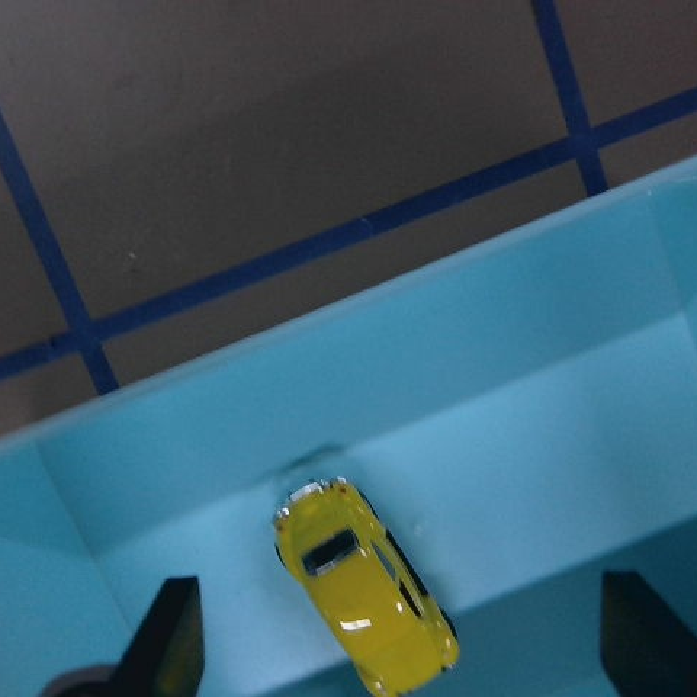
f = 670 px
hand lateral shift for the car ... Left 1.7 cm.
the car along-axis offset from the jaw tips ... 12.1 cm.
